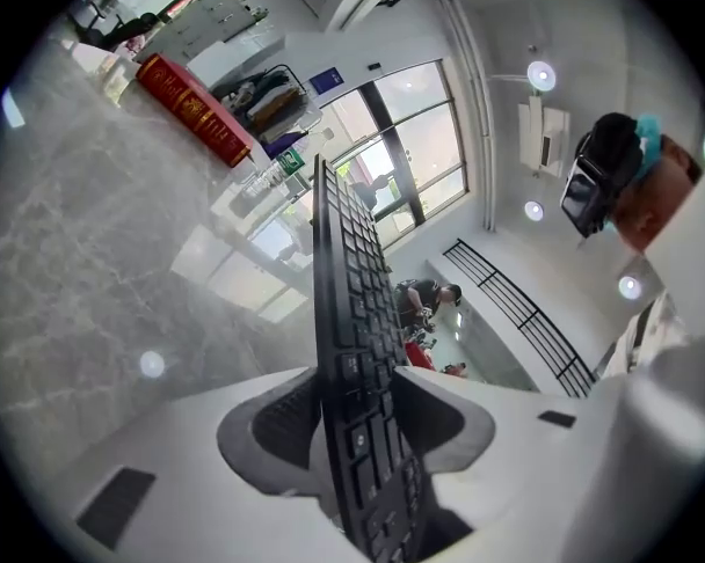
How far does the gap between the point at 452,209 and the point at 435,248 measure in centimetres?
125.8

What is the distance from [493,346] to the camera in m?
3.726

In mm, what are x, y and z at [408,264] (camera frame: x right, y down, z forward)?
(1645, -493, 4966)

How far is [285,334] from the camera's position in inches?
6.12

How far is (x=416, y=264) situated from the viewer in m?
5.089

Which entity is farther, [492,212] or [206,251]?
[492,212]

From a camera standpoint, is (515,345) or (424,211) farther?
(424,211)

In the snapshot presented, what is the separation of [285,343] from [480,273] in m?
5.477

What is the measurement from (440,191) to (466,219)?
133.7 cm

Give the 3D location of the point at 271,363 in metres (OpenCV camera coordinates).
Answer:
(-0.061, 0.062, 0.119)

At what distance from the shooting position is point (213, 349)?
8.8cm

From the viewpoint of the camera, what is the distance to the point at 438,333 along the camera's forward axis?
248.43 inches

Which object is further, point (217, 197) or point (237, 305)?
point (217, 197)

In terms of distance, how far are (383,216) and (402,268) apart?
1.698 meters

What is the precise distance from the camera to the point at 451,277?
450.2 cm

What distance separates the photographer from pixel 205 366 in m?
0.077

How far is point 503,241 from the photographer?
4.271 metres
